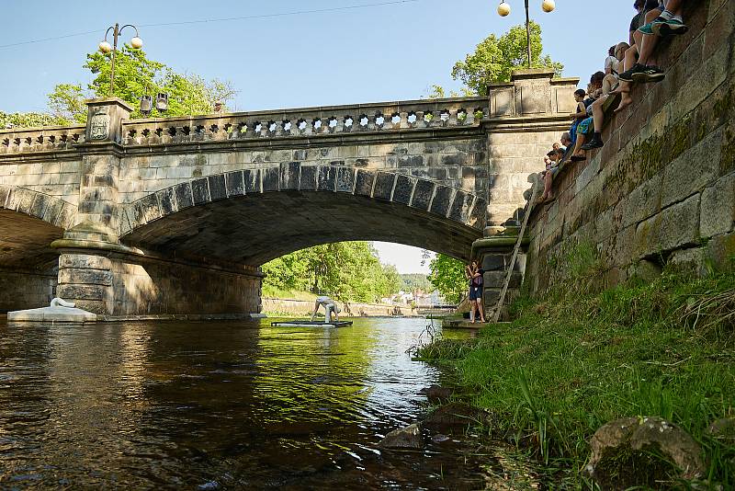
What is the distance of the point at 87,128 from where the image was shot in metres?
16.0

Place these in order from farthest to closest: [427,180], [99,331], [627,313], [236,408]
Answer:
[427,180] > [99,331] > [627,313] > [236,408]

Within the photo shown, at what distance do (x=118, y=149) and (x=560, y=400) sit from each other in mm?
16207

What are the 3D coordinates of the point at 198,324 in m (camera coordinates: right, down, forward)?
(-5.02, 2.34, 15.87)

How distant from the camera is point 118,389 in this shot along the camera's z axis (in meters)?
3.51

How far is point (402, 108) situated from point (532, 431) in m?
12.5

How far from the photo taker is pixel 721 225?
3.06m

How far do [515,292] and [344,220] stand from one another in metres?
8.07

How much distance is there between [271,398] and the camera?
3.34 m

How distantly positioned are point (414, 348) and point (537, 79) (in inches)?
322

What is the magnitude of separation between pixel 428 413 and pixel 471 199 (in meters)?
10.7

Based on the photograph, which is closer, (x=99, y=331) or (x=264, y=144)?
(x=99, y=331)

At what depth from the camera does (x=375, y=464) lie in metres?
2.00

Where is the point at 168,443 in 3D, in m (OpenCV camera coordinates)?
(-0.82, 0.82, 2.21)

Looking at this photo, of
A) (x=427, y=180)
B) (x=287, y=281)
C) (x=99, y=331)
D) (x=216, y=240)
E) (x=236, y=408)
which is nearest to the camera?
(x=236, y=408)

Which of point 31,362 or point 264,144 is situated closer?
point 31,362

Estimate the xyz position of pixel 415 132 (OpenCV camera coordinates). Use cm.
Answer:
(123, -288, 1362)

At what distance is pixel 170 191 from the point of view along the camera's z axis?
15.4 meters

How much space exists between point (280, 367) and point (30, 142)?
16431mm

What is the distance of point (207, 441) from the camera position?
7.41 feet

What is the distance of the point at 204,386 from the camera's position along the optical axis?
12.2 feet

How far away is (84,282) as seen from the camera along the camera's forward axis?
49.6 ft
